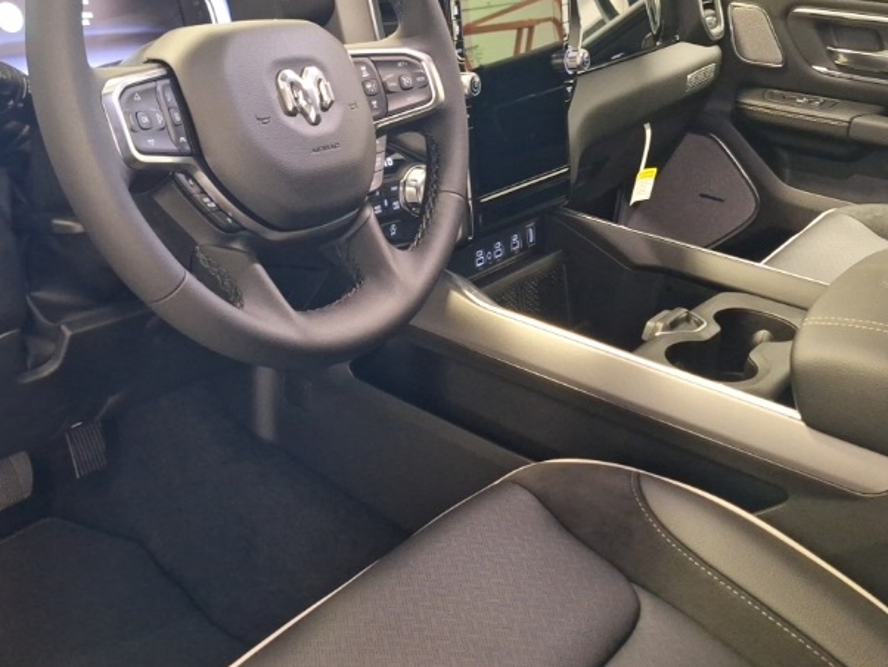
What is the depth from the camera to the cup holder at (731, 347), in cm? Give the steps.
Edges: (642, 329), (790, 372)
Physical span across the view ≈ 14.8 cm
Apparent span = √((790 - 642)² + (372 - 329)²) = 154 px
Focal length ≈ 1000 px
Distance = focal length · physical span / apparent span = 1000 · 14.8 / 154 = 96.1 cm
